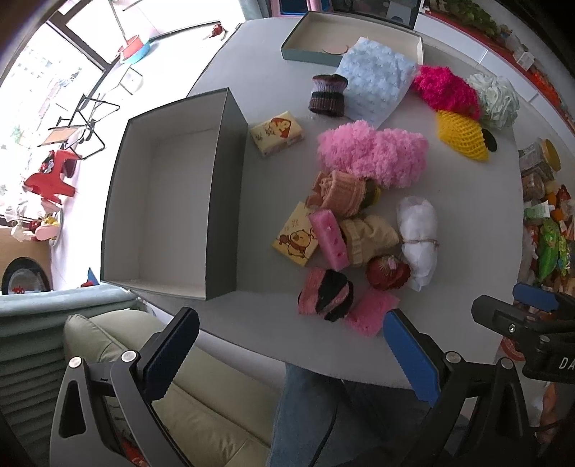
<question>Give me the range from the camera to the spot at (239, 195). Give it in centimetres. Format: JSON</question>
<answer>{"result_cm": 31.8}</answer>
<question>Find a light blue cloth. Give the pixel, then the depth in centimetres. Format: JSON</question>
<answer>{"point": [376, 86], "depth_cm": 30.6}</answer>
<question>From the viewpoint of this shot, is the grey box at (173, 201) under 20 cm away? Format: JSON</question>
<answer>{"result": false}</answer>
